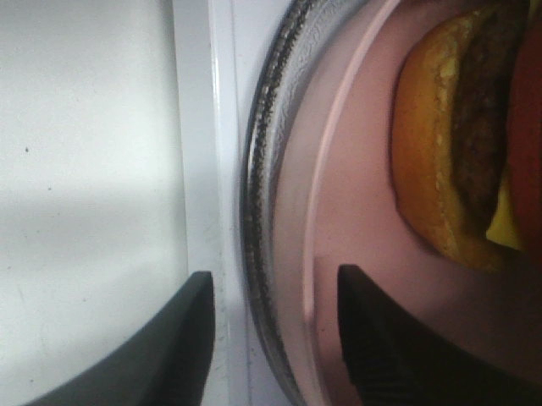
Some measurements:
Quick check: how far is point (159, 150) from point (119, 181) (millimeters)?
20 mm.

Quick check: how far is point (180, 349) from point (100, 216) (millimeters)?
83 mm.

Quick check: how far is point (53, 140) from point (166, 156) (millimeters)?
41 mm.

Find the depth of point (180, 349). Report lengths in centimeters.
9.6 cm.

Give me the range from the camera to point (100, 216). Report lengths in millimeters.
162 mm.

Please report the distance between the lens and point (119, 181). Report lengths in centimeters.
16.5 cm.

